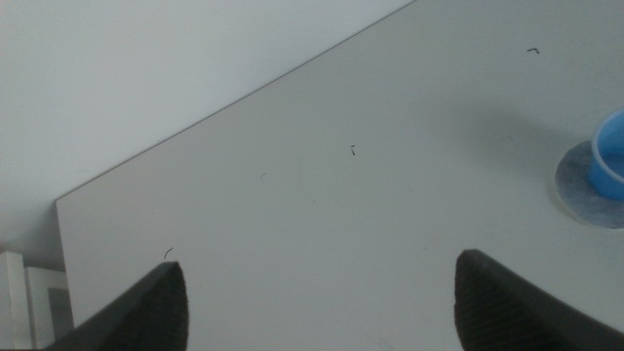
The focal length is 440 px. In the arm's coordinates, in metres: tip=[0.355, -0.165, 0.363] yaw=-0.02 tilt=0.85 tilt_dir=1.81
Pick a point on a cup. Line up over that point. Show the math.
Cup: pixel (607, 141)
Where the gripper would land: (427, 345)
Offset right in the image ≈ 0.182 m
Offset up in the image ≈ 0.156 m
Image right, in the arm's axes = (cos(yaw), sin(yaw)) = (cos(-0.02), sin(-0.02)) = (1.000, -0.020)
Image up, in the arm's axes = (-sin(yaw), cos(yaw)) = (0.020, 1.000)
Move = offset right × image right + offset up × image up = 0.182 × (1.000, -0.020) + 0.156 × (0.020, 1.000) = (0.185, 0.152) m
Target = tip + move = (0.355, -0.165) + (0.185, 0.152) = (0.540, -0.013) m
Distance to move = √(0.185² + 0.152²) = 0.239 m
Lined up before the move (within 0.02 m)? 0.239 ≥ 0.02, so no
